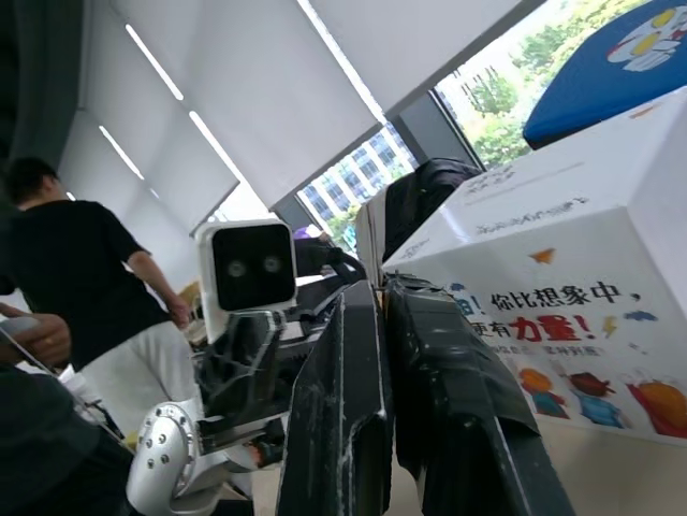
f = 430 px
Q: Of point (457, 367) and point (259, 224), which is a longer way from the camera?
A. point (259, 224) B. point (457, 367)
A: A.
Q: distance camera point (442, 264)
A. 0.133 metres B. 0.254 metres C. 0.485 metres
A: B.
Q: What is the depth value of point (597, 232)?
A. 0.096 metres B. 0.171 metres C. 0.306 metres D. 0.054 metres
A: B.
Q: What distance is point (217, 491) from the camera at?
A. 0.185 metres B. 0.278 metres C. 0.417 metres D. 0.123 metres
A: B.
